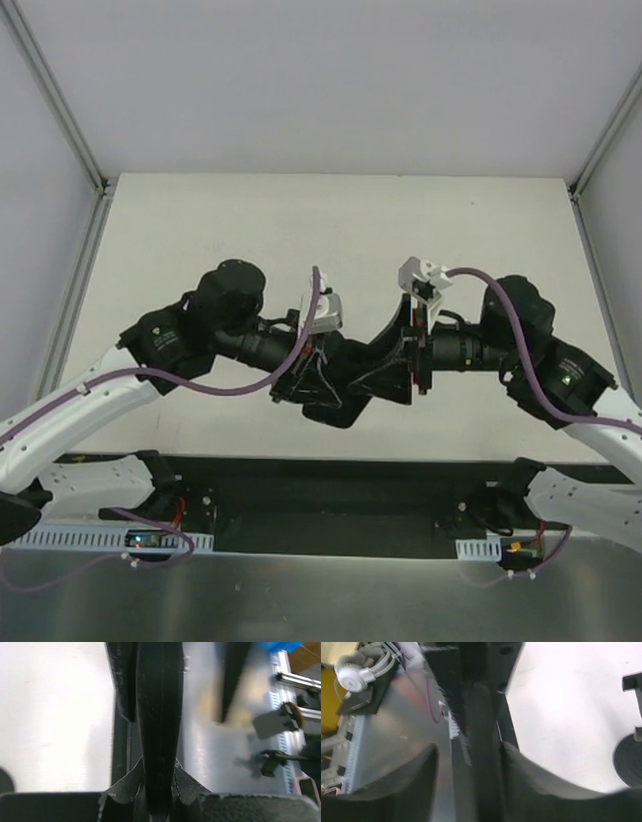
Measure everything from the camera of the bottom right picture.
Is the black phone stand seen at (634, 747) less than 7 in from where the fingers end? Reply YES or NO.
NO
